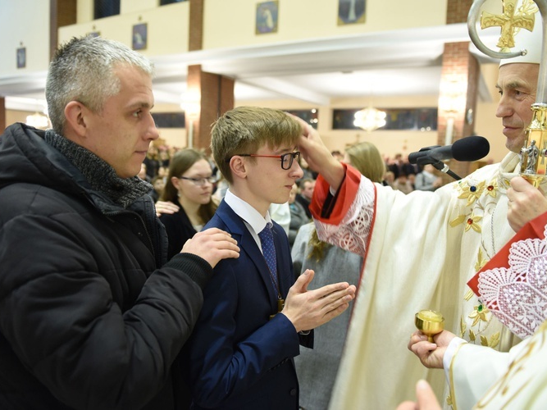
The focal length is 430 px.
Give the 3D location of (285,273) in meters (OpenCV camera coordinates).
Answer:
(0.05, 0.25, 1.60)

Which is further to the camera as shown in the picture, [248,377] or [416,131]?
[416,131]

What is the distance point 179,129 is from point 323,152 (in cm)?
1891

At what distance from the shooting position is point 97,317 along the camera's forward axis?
90cm

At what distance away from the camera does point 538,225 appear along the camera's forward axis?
1.11 m

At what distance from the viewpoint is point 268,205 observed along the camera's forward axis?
1551 millimetres

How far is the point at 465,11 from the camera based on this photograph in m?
7.24

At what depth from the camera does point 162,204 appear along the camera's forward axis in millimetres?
2973

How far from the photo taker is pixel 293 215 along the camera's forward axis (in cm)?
467

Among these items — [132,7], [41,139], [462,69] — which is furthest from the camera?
[132,7]

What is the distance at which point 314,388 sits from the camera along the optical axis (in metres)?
2.36

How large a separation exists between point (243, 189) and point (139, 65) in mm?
538

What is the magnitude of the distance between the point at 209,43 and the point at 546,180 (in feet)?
31.1

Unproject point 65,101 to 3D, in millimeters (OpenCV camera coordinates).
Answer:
(-544, -271, 1128)

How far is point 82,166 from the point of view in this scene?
111 centimetres

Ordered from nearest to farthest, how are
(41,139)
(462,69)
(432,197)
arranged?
(41,139) < (432,197) < (462,69)

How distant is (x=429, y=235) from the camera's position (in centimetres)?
167

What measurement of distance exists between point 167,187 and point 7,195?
7.71 feet

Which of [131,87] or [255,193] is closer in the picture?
[131,87]

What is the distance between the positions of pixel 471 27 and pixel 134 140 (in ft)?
3.36

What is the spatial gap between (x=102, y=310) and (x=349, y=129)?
16.6m

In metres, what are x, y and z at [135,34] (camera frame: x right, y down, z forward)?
(-3.54, -4.36, 11.10)

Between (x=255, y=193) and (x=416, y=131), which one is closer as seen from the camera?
(x=255, y=193)
